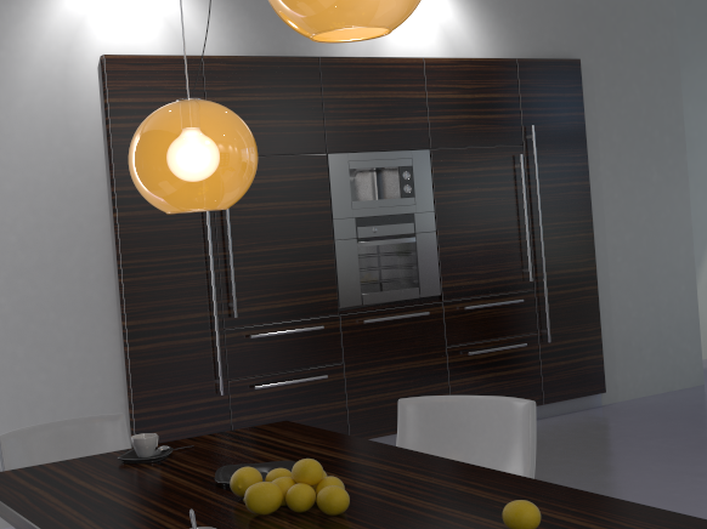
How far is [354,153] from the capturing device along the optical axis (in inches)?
266

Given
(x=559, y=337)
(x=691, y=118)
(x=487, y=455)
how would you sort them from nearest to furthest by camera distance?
1. (x=487, y=455)
2. (x=559, y=337)
3. (x=691, y=118)

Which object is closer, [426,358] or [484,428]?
[484,428]

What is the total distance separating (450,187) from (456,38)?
3.35 ft

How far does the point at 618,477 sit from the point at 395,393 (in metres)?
1.56

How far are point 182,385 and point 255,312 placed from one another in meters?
0.62

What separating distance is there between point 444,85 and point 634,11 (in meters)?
1.98

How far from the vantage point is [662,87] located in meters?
8.36

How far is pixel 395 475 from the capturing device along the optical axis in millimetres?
2895

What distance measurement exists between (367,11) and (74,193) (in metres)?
3.97

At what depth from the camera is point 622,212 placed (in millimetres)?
8114

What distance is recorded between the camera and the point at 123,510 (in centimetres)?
270

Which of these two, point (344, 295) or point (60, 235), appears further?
point (344, 295)

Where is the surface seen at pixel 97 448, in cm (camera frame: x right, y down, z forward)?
(-97, 70, 403)

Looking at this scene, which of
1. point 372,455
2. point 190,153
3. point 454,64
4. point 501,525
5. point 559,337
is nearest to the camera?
point 501,525

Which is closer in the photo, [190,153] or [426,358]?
[190,153]

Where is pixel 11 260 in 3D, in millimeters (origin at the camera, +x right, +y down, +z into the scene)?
(-1818, -21, 5611)

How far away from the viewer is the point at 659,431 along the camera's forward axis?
6969 millimetres

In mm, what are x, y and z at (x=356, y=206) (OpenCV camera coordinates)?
(16, -361, 6752)

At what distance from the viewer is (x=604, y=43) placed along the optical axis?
803 centimetres

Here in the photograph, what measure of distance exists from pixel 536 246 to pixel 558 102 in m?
1.04

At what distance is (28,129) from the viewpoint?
5665 millimetres

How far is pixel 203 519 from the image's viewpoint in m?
2.56
